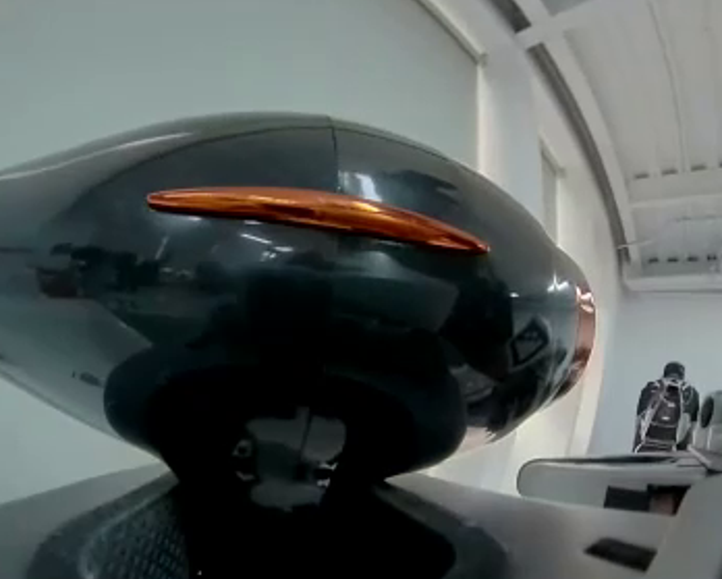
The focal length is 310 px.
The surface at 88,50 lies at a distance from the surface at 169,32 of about 16.3 centimetres.
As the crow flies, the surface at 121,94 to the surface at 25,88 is 16.5 centimetres.
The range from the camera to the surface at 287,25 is 63.0 centimetres.
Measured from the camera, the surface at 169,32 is 43.6 centimetres away.
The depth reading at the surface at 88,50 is 33.4 centimetres.
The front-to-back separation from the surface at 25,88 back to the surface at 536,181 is 94.2 centimetres.
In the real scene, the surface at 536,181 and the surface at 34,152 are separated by 149.5 centimetres, point to point.
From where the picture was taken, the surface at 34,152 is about 28.4 centimetres away.
